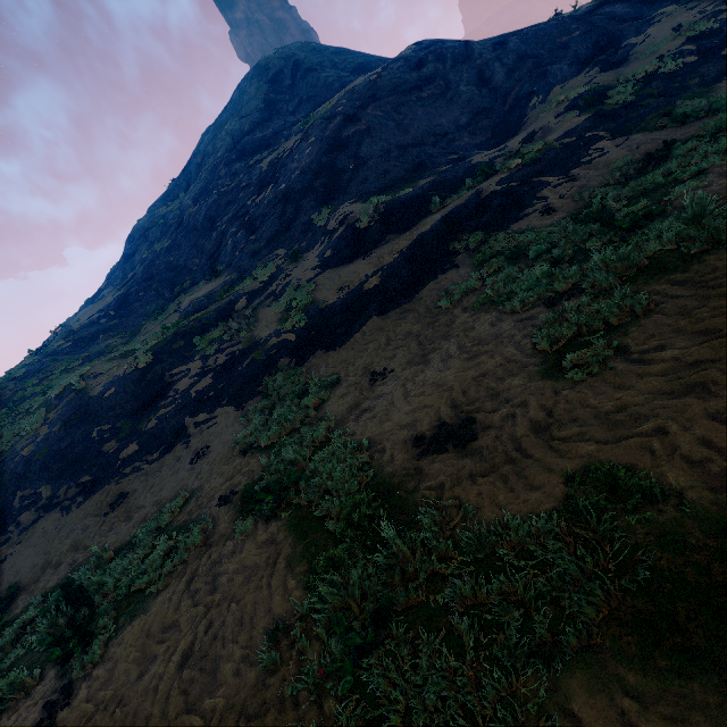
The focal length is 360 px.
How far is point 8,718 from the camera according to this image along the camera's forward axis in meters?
4.72

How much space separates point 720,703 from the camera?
1640mm

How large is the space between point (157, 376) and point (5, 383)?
14.9m

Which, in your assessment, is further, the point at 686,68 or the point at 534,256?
the point at 686,68

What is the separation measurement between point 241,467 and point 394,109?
66.4 feet

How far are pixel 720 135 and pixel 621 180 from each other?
77.6 inches

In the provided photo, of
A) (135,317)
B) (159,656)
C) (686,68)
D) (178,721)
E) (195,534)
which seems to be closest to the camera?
(178,721)

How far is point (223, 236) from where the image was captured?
22.6m

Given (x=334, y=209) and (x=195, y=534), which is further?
(x=334, y=209)

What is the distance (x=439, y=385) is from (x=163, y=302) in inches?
891

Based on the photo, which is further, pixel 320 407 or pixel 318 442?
pixel 320 407

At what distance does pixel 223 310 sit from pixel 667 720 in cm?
1633

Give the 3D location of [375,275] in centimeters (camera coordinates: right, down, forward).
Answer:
(38, -280, 1156)

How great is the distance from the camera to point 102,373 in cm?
1568

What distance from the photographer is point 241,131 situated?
30875 millimetres

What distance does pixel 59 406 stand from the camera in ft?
49.8

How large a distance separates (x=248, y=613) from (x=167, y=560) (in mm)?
2749

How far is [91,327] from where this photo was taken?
79.2ft

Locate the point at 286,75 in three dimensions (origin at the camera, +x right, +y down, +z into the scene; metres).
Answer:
(-6.85, -25.72, 32.47)

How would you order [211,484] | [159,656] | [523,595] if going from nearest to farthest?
1. [523,595]
2. [159,656]
3. [211,484]

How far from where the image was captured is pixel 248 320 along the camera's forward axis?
13977mm

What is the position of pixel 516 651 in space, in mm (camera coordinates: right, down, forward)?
(923, 1739, 2195)

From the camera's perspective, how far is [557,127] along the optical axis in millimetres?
13930
